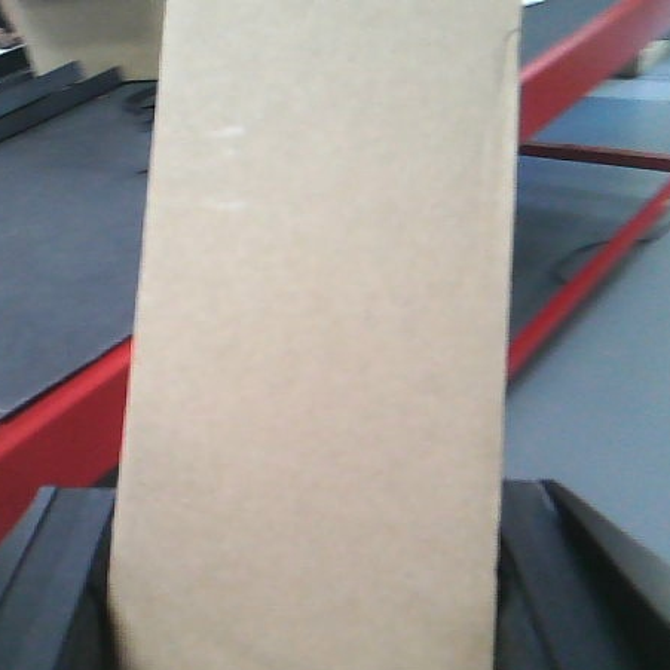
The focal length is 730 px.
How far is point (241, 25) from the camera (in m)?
0.10
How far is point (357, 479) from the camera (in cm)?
8.8
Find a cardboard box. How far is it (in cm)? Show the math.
Location: (317, 373)
Endpoints: (133, 347), (504, 365)
Size in pixels = sqrt((504 - 133)^2 + (365 - 347)^2) = 371 px
Physical size ≈ 4.7 cm
Distance from the camera = focal length * physical size / size in pixels = 730 * 4.7 / 371 = 9.2 cm
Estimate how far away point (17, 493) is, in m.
0.70
